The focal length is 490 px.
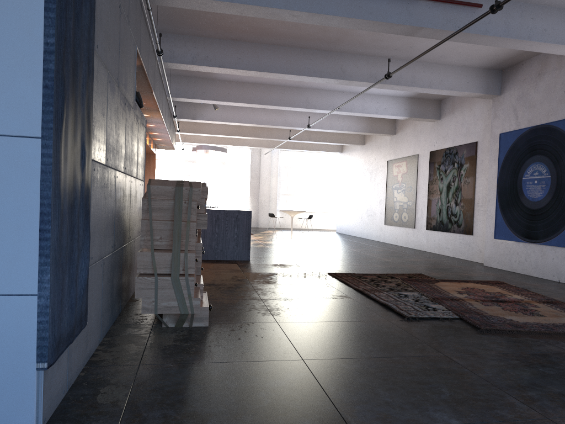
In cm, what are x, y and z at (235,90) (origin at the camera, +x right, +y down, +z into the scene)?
(-159, -312, 1153)

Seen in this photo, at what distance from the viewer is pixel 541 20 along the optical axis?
6.71m

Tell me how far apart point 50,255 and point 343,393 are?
68.7 inches

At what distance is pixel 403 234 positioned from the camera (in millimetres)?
14731

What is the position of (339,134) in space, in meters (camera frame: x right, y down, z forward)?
(1.34, -3.27, 18.13)

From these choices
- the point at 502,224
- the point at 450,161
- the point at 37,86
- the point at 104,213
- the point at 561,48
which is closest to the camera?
the point at 37,86

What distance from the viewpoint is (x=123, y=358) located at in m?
3.33

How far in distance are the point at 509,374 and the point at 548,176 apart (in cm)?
610

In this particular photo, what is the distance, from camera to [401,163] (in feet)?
49.1

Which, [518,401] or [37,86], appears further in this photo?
[518,401]

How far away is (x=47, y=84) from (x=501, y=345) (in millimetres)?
3716

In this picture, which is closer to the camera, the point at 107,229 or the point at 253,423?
the point at 253,423

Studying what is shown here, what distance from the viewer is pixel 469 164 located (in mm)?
11259

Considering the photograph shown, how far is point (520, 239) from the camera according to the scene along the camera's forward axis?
29.8 feet

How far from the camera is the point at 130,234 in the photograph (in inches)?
206

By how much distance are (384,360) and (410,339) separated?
68 centimetres

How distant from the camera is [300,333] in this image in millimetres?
4180

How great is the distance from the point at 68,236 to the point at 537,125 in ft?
27.6

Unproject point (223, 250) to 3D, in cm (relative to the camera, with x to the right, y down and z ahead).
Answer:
(-153, 54, 932)

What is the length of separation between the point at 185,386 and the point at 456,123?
418 inches

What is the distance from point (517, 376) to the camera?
3283mm

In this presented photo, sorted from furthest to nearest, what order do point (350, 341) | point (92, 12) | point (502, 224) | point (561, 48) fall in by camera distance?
point (502, 224) > point (561, 48) > point (350, 341) > point (92, 12)

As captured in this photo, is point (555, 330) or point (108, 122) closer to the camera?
point (108, 122)
